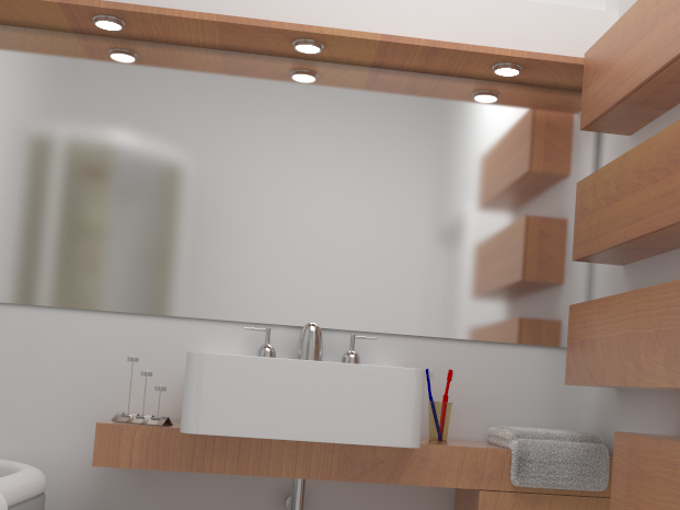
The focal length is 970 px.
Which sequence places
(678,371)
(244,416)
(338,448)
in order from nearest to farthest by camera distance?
(678,371) < (244,416) < (338,448)

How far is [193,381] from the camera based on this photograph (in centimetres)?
260

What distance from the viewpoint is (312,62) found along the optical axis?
328cm

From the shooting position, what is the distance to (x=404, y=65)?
3240 mm

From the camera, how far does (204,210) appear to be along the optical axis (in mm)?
3190

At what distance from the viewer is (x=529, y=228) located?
3268mm

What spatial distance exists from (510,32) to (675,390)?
138 centimetres

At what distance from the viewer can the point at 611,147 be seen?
3.19 m

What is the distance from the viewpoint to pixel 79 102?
320cm

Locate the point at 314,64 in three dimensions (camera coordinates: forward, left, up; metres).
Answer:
(3.28, 0.08, 0.63)

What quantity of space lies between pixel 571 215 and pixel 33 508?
1925 millimetres

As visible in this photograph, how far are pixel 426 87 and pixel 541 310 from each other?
846 mm

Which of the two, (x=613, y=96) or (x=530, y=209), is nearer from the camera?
(x=613, y=96)

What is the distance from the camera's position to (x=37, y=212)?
3149 millimetres

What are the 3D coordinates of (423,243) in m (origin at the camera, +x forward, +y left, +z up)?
(3.23, -0.28, 0.04)

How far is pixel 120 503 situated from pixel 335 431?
0.88 m

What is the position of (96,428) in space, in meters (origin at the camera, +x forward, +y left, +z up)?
(2.74, 0.68, -0.49)

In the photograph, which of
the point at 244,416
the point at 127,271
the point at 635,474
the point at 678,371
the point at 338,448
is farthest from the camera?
the point at 127,271

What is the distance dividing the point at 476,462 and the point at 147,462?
95cm

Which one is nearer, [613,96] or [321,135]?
[613,96]

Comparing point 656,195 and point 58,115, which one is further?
point 58,115

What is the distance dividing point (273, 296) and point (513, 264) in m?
0.81

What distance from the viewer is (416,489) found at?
10.3 ft
